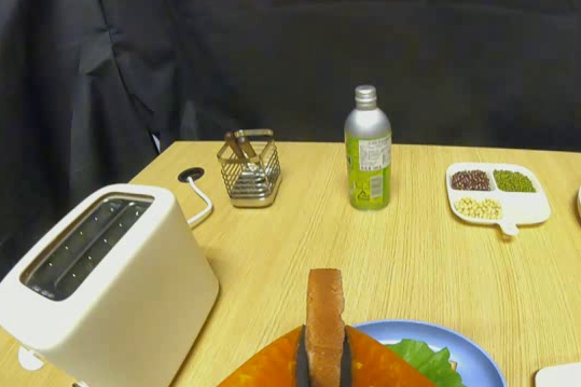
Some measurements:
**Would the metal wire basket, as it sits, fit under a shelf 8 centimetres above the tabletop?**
No.

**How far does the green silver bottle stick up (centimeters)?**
19.3 centimetres.

